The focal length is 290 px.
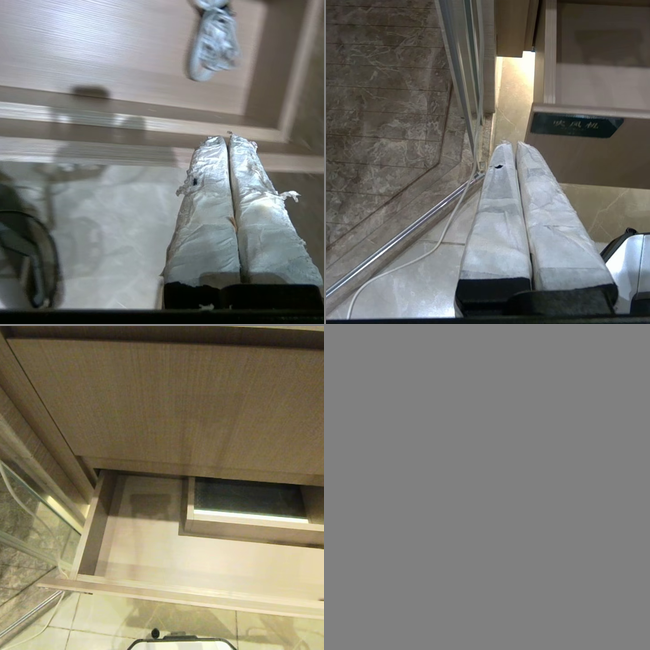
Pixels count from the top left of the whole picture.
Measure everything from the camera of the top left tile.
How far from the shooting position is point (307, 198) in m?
0.505

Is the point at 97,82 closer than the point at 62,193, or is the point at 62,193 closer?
the point at 97,82

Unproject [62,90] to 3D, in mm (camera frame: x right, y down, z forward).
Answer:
(-151, -110, 472)

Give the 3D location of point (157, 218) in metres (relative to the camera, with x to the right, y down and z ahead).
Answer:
(-0.009, 0.161, 0.848)

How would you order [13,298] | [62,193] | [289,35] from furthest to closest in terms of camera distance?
[62,193] → [13,298] → [289,35]

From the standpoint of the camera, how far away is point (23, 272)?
22.83 inches

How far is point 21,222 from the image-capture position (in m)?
0.584

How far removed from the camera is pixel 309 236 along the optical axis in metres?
0.499

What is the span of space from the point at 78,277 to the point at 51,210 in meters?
0.221

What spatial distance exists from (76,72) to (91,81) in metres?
0.024

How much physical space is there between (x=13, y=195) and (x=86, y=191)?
159 millimetres

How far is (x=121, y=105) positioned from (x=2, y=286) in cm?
39.0

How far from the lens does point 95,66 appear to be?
46.8cm

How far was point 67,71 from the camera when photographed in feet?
1.521

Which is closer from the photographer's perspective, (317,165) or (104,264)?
(317,165)

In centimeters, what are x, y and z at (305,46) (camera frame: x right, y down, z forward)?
(21.0, -16.9, 40.0)

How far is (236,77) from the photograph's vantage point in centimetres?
51.4

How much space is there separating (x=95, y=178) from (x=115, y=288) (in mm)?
362

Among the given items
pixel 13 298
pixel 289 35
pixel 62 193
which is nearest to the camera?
pixel 289 35

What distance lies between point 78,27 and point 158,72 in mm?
134

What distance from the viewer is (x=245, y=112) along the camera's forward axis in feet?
1.761

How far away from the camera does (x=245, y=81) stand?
520mm
